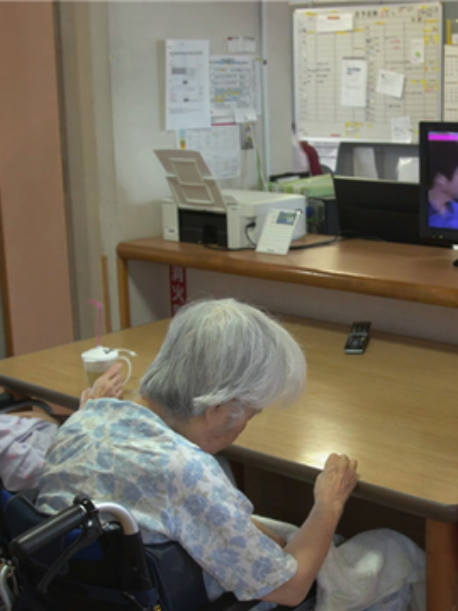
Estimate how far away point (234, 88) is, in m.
3.535
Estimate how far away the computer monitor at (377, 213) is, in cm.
319.1
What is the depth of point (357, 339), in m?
2.626
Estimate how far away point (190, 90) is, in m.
3.340
